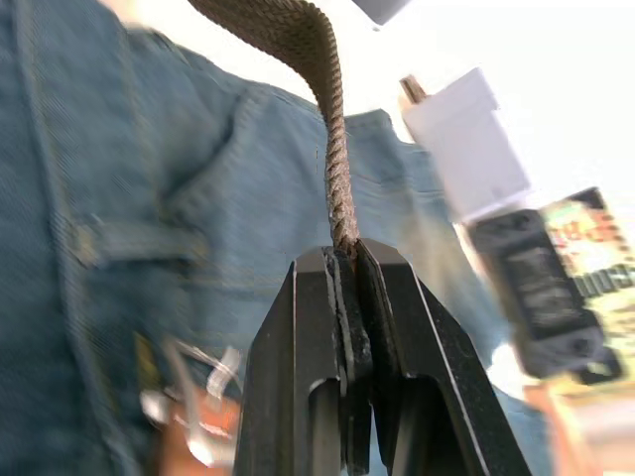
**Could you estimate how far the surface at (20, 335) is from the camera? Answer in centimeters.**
Around 12.3 cm.

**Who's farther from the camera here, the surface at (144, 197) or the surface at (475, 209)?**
That would be the surface at (475, 209).

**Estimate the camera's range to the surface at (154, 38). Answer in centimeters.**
Looks like 20.4 cm.

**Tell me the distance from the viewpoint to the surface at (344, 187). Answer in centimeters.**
That's 9.4 cm.

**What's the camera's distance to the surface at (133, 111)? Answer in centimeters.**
Somewhere near 18.5 cm.

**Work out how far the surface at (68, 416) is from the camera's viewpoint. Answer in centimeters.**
12.5 cm from the camera.

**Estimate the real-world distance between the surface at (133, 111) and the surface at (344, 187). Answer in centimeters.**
My estimate is 13.9 cm.

